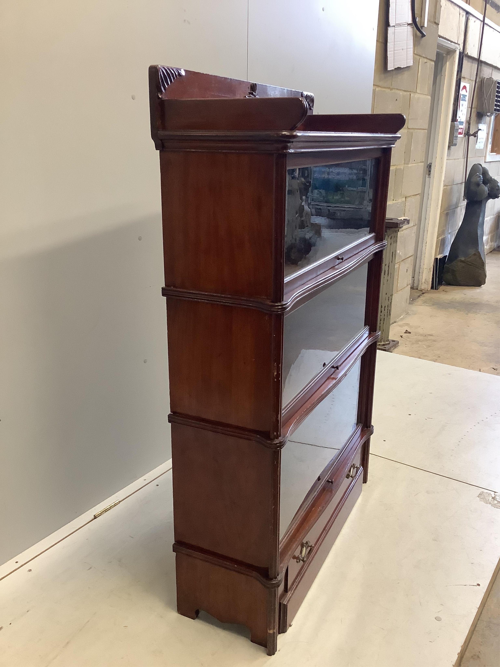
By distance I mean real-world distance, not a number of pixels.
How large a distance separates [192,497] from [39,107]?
1.06 metres

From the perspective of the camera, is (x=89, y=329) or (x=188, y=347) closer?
(x=188, y=347)

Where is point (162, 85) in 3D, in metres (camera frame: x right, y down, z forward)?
(-0.17, -0.49, 1.07)

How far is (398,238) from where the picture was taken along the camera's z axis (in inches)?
157

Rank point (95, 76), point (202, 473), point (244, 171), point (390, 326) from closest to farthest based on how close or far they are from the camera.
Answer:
point (244, 171) → point (202, 473) → point (95, 76) → point (390, 326)

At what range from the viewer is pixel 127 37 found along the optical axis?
62.2 inches

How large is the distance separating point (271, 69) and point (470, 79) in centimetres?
424

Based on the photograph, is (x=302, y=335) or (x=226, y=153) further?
(x=302, y=335)

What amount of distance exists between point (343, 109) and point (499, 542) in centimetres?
215

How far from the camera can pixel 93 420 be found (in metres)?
1.73

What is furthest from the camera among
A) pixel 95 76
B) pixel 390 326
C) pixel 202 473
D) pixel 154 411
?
pixel 390 326

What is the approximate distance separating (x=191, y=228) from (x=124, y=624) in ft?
3.29

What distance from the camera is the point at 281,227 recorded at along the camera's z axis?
1.02 meters

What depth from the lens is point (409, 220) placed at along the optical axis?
10.8ft

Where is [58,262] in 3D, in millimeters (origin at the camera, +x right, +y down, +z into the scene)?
(-543, -201, 1524)

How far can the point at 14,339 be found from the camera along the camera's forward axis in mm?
1452

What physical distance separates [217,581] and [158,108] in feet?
3.59

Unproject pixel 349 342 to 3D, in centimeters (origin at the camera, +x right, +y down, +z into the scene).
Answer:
(30, 3, 164)

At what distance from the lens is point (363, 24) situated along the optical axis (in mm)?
2805

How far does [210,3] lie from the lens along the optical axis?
183cm

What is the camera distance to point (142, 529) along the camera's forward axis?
5.64 feet

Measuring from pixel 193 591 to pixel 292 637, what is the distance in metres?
0.27

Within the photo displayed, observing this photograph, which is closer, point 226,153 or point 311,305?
point 226,153
